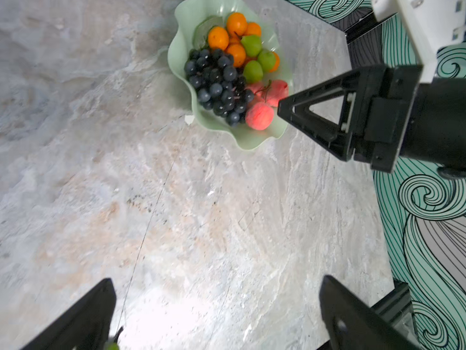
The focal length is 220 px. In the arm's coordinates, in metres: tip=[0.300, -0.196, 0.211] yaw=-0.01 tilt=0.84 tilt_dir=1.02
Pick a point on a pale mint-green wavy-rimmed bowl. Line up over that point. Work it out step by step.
Pale mint-green wavy-rimmed bowl: at (209, 4)
Where the gripper would land: (133, 242)
Error right in the picture ≈ 0.071 m
Error up in the picture ≈ 0.318 m
Picture right, in the arm's axes = (cos(yaw), sin(yaw)) = (cos(-0.01), sin(-0.01)) = (1.000, -0.010)
Picture up, in the arm's axes = (-sin(yaw), cos(yaw)) = (0.010, 1.000)
Move = error right × picture right + error up × picture up = 0.071 × (1.000, -0.010) + 0.318 × (0.010, 1.000) = (0.074, 0.317) m
New position = tip + move = (0.300, -0.196) + (0.074, 0.317) = (0.374, 0.121) m
Distance to move = √(0.074² + 0.317²) = 0.326 m
Lined up to begin with (within 0.02 m)? 0.326 ≥ 0.02, so no
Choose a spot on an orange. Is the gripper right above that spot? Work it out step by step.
Orange: at (217, 35)
Where the gripper would land: (133, 242)
Error right in the picture ≈ 0.085 m
Error up in the picture ≈ 0.274 m
Picture right, in the arm's axes = (cos(yaw), sin(yaw)) = (cos(-0.01), sin(-0.01)) = (1.000, -0.010)
Picture up, in the arm's axes = (-sin(yaw), cos(yaw)) = (0.010, 1.000)
Move = error right × picture right + error up × picture up = 0.085 × (1.000, -0.010) + 0.274 × (0.010, 1.000) = (0.088, 0.273) m
New position = tip + move = (0.300, -0.196) + (0.088, 0.273) = (0.388, 0.077) m
Distance to move = √(0.088² + 0.273²) = 0.287 m
Lined up (within 0.02 m)? 0.287 ≥ 0.02, so no
